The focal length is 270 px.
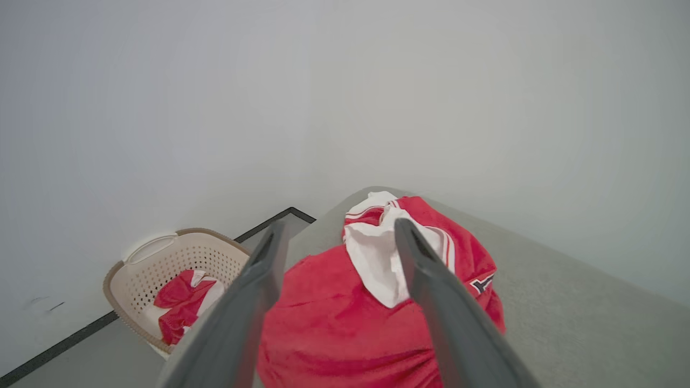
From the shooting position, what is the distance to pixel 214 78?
582 mm

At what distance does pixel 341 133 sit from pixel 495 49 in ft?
1.363

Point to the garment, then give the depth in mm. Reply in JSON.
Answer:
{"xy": [335, 324], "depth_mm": 259}

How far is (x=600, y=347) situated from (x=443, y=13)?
24.33 inches

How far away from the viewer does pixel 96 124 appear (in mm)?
447

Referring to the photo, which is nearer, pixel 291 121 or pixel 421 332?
pixel 421 332

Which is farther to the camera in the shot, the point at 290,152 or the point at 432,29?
the point at 290,152

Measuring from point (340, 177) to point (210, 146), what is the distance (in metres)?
0.368

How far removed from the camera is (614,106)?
46.5 cm

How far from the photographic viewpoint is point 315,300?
0.903ft

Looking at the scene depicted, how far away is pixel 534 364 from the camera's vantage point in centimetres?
25.8

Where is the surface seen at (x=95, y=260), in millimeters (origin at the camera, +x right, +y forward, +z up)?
(-514, 529, -149)

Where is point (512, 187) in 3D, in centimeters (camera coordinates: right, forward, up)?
(37.9, 59.3, 0.3)

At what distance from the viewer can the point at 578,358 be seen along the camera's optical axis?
0.268m

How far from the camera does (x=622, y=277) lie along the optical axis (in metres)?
0.541

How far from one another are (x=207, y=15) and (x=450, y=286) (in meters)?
0.655

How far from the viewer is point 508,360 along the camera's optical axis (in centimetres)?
5.3

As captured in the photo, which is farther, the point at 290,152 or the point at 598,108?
the point at 290,152
